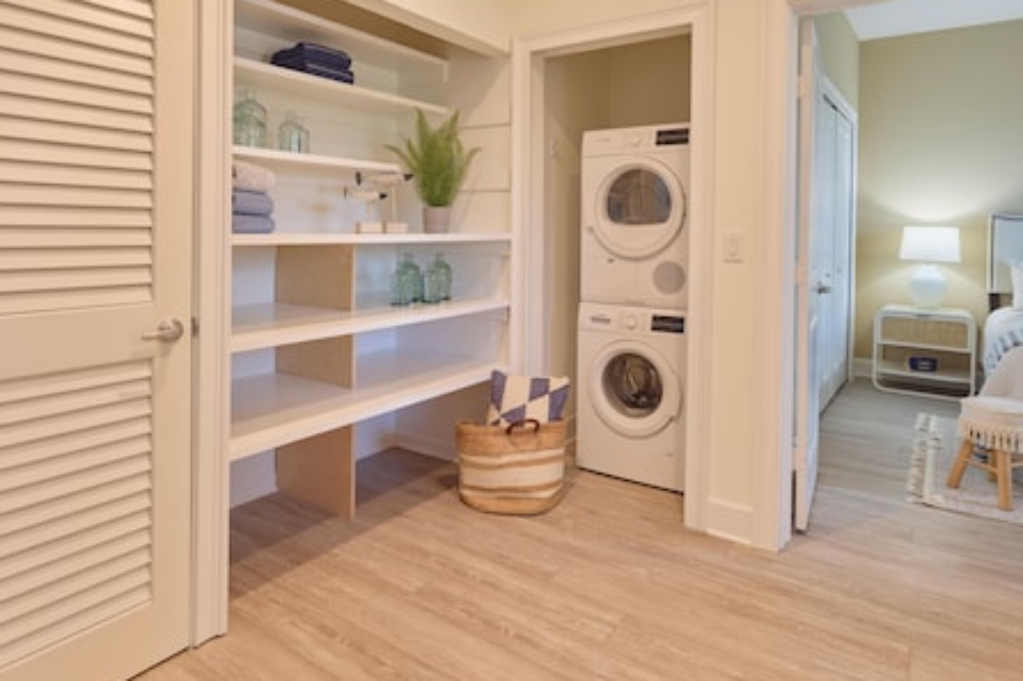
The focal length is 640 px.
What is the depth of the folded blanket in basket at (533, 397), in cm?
284.0
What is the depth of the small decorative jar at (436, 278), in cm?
309.9
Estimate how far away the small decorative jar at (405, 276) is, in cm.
297.5
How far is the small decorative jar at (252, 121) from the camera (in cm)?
242.8
